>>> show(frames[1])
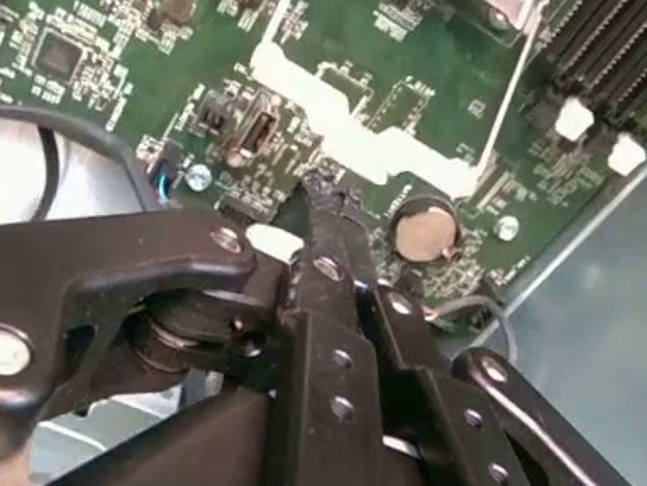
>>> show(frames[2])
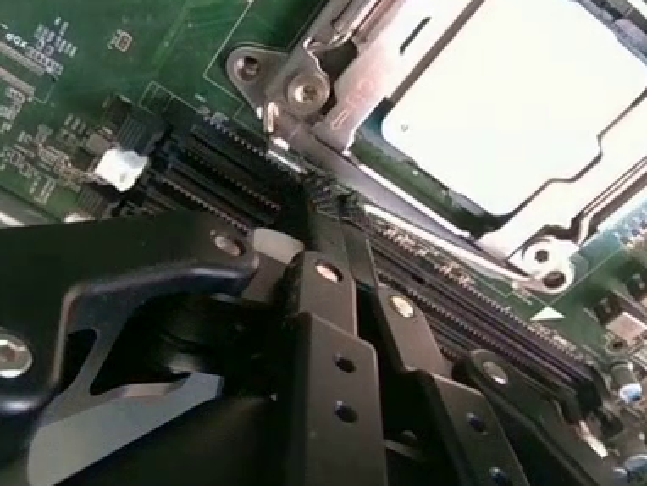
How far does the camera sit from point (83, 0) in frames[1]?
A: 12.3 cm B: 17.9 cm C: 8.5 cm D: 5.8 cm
B

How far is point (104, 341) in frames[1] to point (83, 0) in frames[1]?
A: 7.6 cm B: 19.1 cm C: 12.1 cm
C

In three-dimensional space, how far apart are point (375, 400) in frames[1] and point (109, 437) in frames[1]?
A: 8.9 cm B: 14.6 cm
A

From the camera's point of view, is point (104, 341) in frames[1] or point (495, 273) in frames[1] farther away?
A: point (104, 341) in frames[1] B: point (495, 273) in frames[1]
B

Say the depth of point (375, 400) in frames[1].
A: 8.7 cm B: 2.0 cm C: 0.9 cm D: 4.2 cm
A

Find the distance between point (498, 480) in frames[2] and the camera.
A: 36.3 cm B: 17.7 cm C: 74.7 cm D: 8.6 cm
D

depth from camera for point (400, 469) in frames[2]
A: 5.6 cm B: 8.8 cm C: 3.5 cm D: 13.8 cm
B

